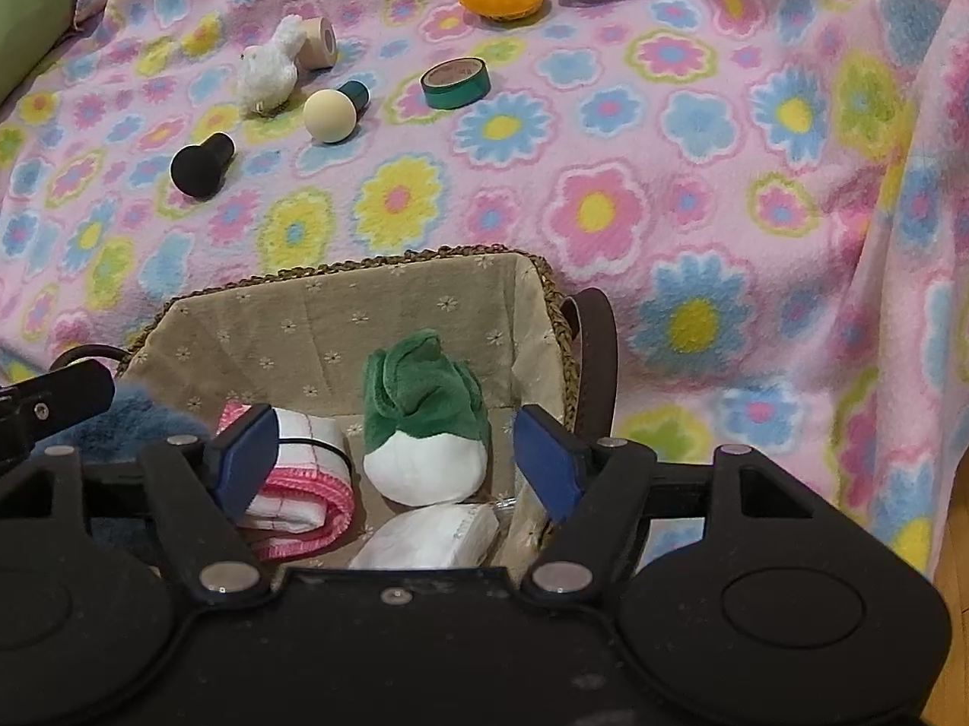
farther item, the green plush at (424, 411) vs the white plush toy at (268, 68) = white plush toy
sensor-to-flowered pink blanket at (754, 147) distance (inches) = 11
